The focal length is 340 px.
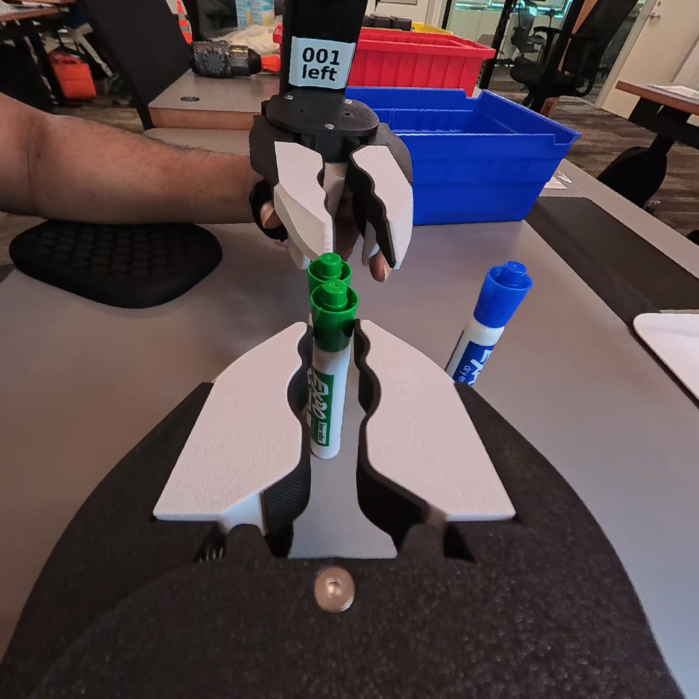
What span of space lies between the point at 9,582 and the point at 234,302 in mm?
217

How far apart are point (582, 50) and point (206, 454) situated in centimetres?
389.0

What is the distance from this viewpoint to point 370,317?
11.91 inches

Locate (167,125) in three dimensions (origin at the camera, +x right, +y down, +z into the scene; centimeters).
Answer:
(-33.6, -41.3, 61.5)

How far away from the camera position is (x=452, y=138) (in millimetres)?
343

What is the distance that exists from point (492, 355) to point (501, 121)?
38.9 cm

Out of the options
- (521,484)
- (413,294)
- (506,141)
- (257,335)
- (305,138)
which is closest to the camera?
(521,484)

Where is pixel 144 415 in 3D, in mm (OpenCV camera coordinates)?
(-133, 42, 217)

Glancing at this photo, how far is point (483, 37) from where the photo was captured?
15.830 ft

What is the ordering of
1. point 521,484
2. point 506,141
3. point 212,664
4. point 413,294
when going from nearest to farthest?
point 212,664 < point 521,484 < point 413,294 < point 506,141

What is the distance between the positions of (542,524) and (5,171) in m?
0.45

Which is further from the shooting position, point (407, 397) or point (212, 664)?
point (407, 397)

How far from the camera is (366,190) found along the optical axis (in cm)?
20.1

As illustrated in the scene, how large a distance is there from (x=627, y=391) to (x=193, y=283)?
1.197 ft

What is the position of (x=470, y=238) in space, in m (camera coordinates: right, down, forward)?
(0.143, -0.133, 0.415)

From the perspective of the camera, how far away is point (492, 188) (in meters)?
0.41

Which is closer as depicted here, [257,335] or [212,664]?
[212,664]

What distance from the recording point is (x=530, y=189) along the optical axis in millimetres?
419

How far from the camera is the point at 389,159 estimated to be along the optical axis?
0.21 meters

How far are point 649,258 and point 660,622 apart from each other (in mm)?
394

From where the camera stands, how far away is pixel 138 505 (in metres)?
0.06

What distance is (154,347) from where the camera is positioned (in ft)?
0.84

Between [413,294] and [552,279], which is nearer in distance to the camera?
[413,294]
